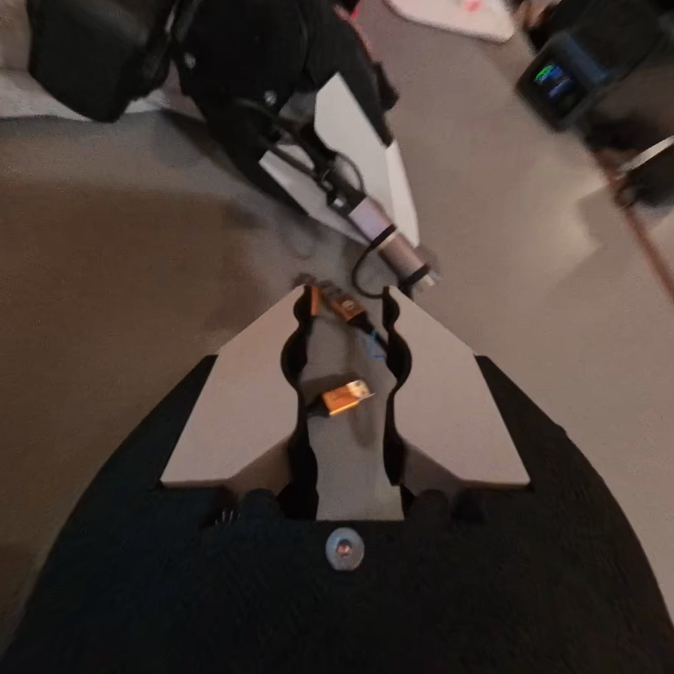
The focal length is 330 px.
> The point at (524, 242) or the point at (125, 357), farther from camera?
The more distant is the point at (524, 242).
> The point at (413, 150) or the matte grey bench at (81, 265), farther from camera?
The more distant is the point at (413, 150).
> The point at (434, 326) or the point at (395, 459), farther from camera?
The more distant is the point at (434, 326).
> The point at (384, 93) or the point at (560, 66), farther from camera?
The more distant is the point at (560, 66).
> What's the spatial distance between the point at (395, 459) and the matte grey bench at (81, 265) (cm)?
Straight line: 19.5cm.
